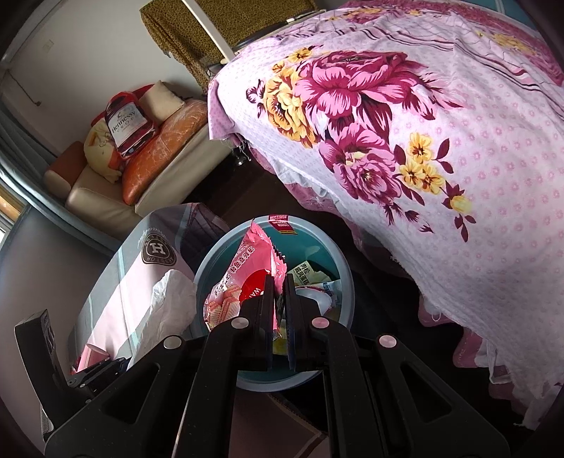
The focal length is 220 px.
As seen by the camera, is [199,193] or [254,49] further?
[199,193]

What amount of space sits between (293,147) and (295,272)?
0.712 feet

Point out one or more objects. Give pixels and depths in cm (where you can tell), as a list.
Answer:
- crumpled white tissue (169, 302)
- teal bin (347, 282): 21.6 cm
- pink snack wrapper (243, 271): 13.1 cm

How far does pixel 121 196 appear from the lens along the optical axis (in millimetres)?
912

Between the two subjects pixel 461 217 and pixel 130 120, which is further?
pixel 130 120

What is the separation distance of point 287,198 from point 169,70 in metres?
1.292

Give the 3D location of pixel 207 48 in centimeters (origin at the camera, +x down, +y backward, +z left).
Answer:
(-121.6, -104.1, 48.5)

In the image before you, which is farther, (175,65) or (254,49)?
(175,65)

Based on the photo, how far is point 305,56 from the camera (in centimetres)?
24.4

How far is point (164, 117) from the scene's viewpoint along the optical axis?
1044 millimetres

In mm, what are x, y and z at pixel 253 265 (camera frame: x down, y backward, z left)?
(24, -129, 15)

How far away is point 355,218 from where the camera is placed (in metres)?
0.325

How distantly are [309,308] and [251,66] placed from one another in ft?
1.398

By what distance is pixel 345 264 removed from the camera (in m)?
0.227

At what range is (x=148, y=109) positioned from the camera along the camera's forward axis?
103.0 cm

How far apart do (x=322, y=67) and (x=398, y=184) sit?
0.166 metres

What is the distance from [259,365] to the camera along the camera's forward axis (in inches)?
2.51

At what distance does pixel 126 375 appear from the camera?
0.141 ft
